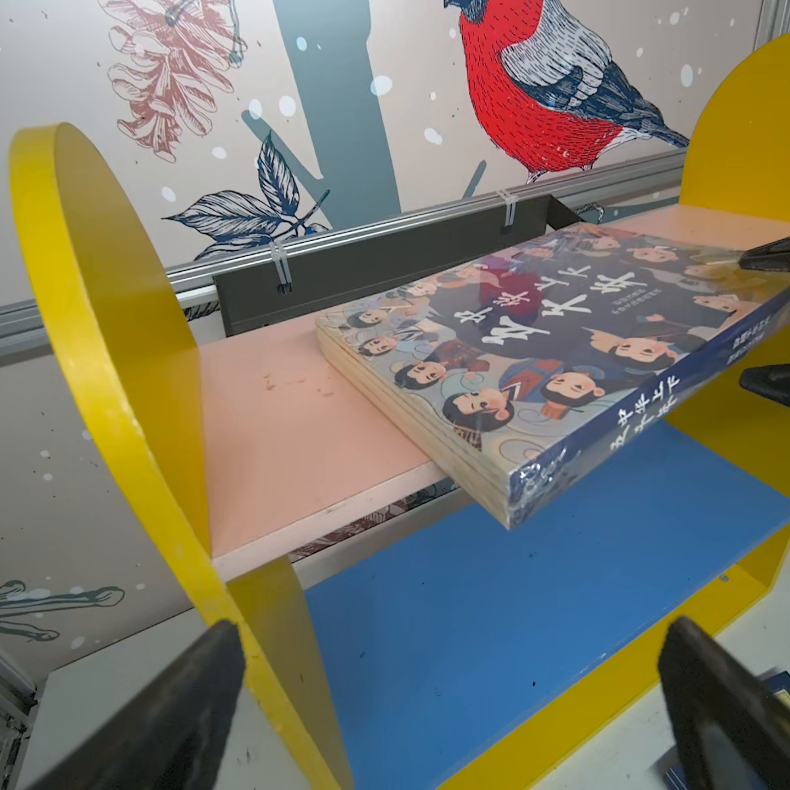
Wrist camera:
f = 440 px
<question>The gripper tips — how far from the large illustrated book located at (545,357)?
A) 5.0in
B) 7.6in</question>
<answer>A</answer>
